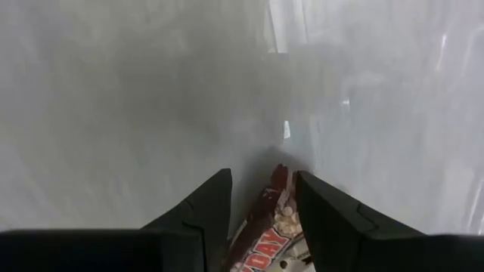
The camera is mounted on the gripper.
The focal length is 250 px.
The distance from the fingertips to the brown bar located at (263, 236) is 3.3 cm.
